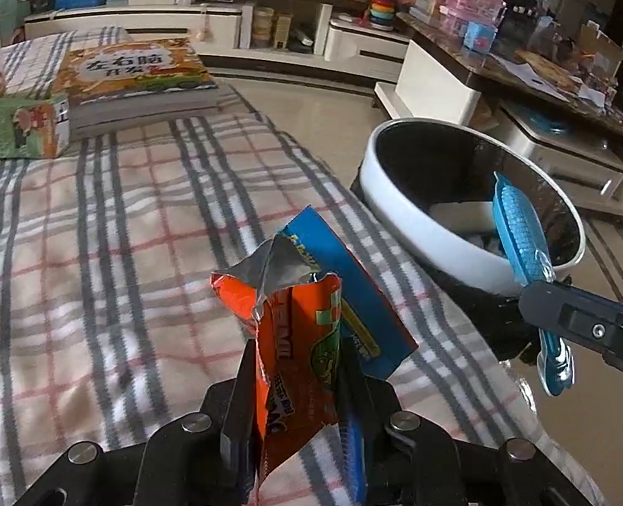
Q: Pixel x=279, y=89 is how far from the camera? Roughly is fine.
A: Roughly 1.58 meters.
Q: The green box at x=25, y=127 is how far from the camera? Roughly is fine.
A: Roughly 0.23 meters.
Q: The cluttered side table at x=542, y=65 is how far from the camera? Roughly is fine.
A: Roughly 1.09 meters.
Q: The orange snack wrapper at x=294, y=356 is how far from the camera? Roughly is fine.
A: Roughly 0.09 meters.
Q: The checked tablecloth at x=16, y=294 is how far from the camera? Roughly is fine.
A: Roughly 0.16 meters.
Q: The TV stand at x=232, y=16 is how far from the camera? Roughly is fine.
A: Roughly 1.42 meters.
